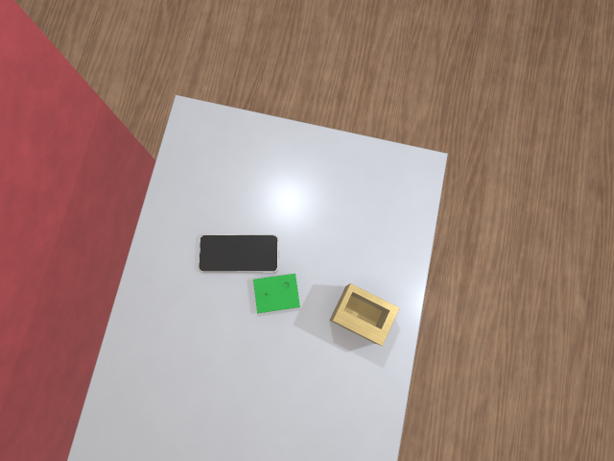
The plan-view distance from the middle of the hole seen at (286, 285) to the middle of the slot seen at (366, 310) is 0.147 m.
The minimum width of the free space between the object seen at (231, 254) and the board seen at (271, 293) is 0.008 m.
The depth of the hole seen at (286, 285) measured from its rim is 0.007 m.
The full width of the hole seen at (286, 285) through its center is 0.013 m.
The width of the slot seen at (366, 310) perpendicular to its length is 0.036 m.
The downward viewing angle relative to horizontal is 79 deg.
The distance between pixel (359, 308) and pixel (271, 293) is 0.165 m.
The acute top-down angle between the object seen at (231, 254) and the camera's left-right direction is 0 deg.
